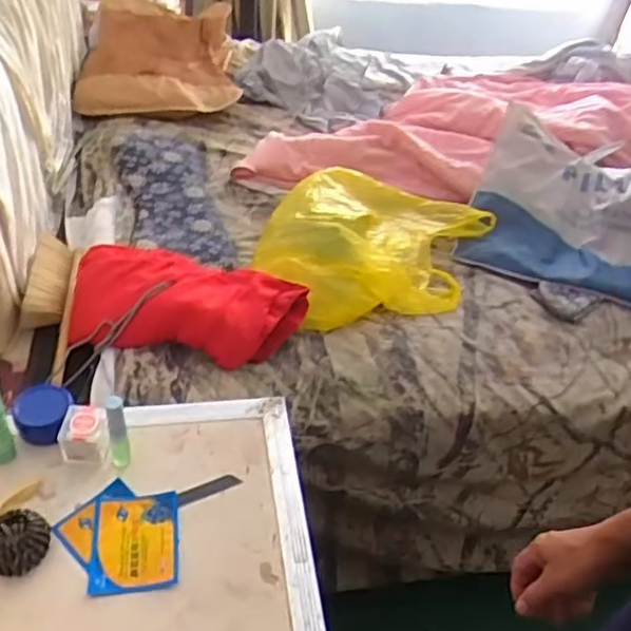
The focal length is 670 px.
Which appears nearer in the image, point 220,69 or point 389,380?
point 389,380

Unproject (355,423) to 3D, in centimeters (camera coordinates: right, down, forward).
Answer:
(6.5, 17.9, 109.9)

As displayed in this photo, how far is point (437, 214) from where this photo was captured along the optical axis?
4.801ft

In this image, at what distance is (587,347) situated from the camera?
125.0 cm

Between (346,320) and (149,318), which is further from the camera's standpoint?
(346,320)

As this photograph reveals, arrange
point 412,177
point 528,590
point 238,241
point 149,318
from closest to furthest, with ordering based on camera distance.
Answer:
point 528,590 → point 149,318 → point 238,241 → point 412,177

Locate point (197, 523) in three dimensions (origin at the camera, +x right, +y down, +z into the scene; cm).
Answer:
(-13.2, 23.3, 74.4)

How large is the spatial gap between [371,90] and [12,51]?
1090mm

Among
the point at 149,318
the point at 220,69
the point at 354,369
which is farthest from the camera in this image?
the point at 220,69

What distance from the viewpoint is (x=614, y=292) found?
51.46 inches

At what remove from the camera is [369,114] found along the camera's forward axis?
199.8 cm

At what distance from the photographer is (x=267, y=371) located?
1.09 meters

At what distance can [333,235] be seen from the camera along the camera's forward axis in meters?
1.22

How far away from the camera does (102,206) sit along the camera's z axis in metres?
1.38

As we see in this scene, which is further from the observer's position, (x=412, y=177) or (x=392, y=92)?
(x=392, y=92)

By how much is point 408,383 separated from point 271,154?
0.70m

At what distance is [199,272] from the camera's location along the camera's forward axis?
1119 mm

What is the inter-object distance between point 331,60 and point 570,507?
1408mm

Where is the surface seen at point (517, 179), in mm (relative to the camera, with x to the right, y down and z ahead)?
(455, -305, 1499)

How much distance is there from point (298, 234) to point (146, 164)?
486 mm

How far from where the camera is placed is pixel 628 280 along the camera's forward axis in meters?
1.32

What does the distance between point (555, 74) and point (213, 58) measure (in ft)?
3.50

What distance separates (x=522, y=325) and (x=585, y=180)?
464 mm
